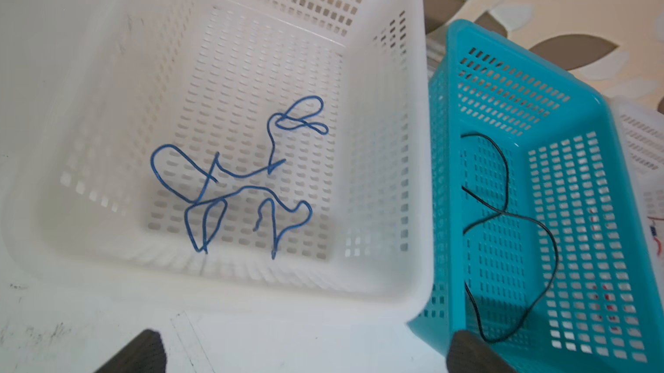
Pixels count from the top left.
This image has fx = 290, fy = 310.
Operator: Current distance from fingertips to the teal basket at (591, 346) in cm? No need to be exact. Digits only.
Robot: 40
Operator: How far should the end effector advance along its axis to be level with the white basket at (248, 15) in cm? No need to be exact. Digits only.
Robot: 35
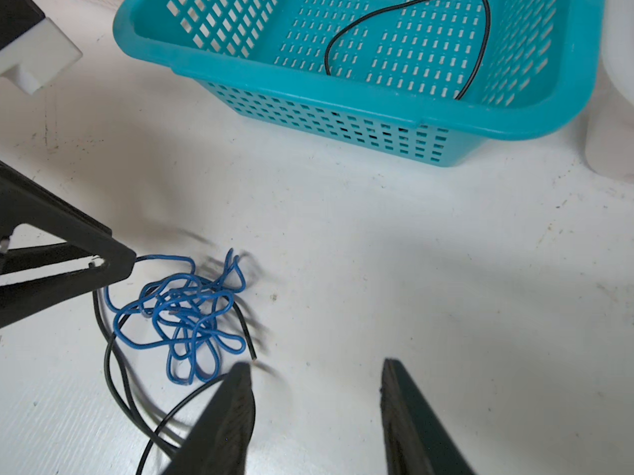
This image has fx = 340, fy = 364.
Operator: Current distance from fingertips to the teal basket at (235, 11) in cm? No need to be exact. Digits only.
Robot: 28
